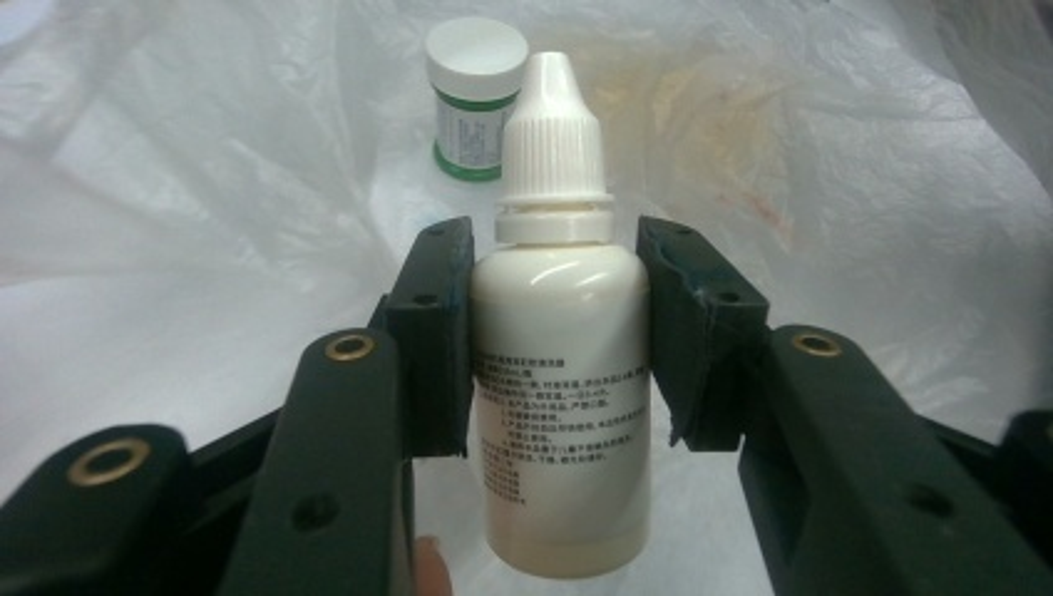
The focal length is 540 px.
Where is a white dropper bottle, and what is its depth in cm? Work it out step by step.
Position in the image: (562, 373)
Edge pixels: (473, 315), (646, 315)
Span in pixels = 646 - 473 = 173 px
Physical span ≈ 2.6 cm
Distance = focal length * physical span / span in pixels = 540 * 2.6 / 173 = 8.1 cm
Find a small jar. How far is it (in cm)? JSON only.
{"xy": [473, 98], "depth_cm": 20.6}
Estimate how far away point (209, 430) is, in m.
0.17
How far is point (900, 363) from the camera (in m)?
0.20
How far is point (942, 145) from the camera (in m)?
0.27
